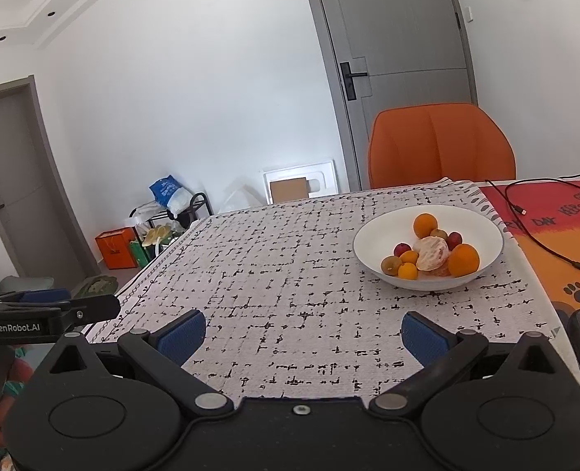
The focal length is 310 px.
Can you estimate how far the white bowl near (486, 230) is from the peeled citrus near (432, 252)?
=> The distance is about 10.5cm.
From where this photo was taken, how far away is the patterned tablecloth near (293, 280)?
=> 43.3cm.
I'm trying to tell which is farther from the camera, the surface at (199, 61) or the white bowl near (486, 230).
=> The more distant is the surface at (199, 61).
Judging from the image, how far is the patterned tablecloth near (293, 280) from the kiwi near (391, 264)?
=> Roughly 14.1cm in a straight line.
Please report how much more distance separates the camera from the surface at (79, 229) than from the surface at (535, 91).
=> 154.7cm, approximately.
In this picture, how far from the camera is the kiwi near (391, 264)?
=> About 36.5cm from the camera.
